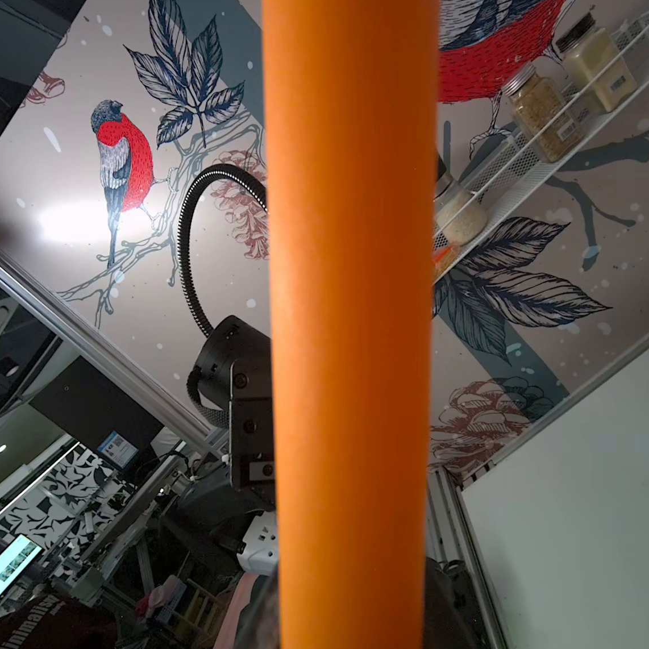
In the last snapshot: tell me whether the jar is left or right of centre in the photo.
right
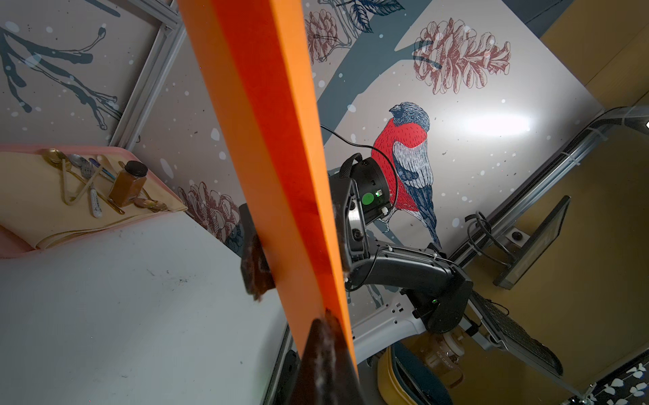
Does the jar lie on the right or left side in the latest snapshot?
left
